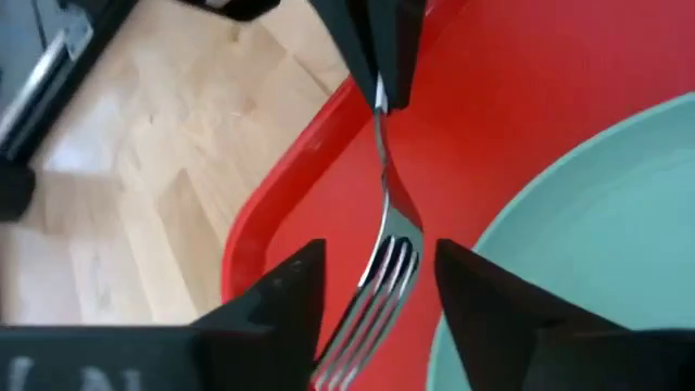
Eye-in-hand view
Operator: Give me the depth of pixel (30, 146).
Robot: 0.493 m
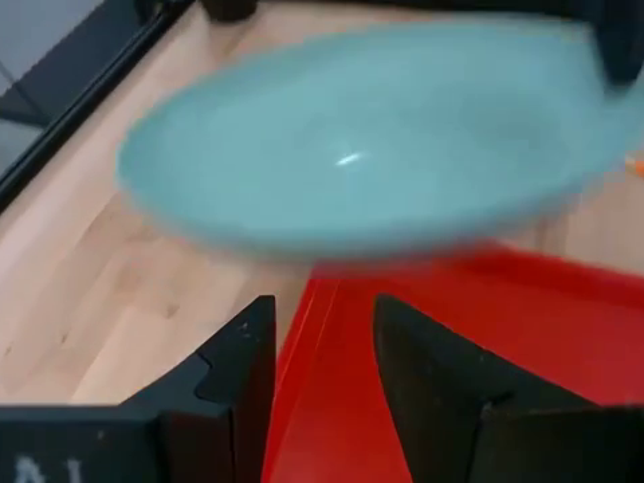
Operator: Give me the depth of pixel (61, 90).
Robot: 1.936 m
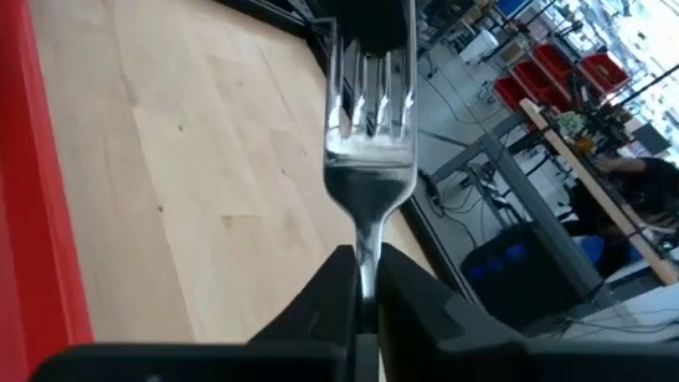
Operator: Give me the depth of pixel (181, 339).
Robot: 0.219 m
